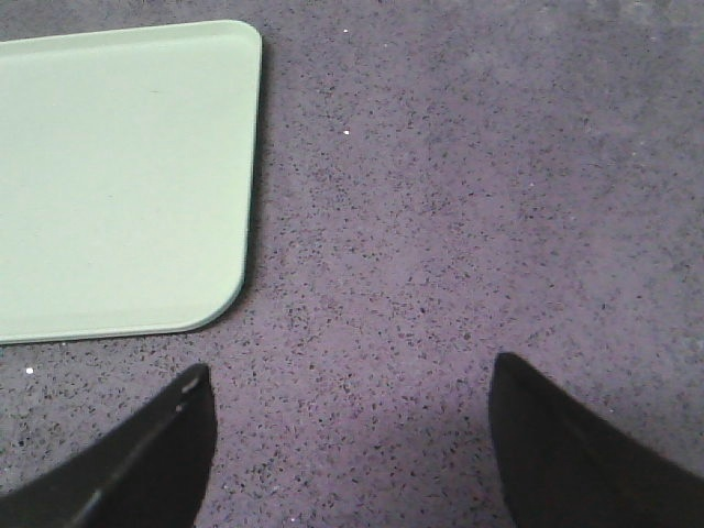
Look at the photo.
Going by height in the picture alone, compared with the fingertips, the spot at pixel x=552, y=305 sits higher.
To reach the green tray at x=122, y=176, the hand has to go left.
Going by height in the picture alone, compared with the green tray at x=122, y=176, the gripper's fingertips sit lower.
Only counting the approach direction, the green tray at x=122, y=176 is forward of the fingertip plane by 10 inches.
